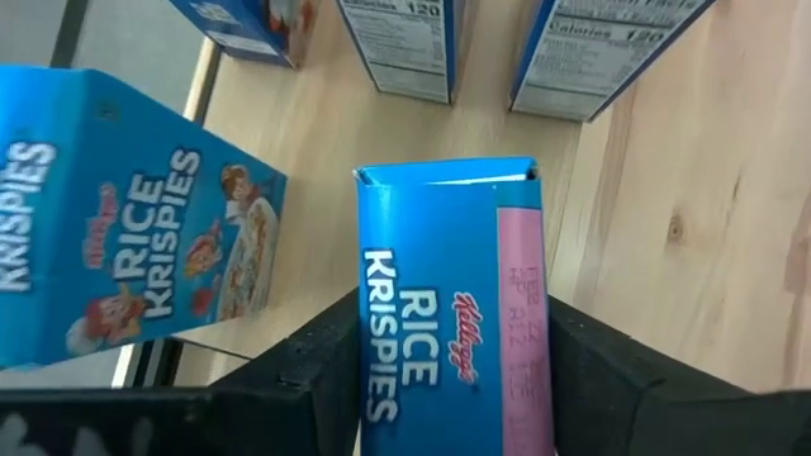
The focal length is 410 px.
The end effector reaches the bright blue cardboard cereal box @ (142, 204) with its fingertips after moving 88 millimeters to the left, 22 millimeters up and 18 millimeters forward.
